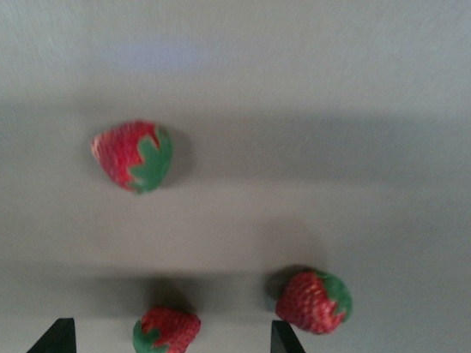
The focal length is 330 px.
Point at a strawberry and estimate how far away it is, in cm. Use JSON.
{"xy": [165, 332], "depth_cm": 17.0}
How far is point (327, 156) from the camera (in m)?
0.16
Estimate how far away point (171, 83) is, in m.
0.15
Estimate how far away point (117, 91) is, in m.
0.15
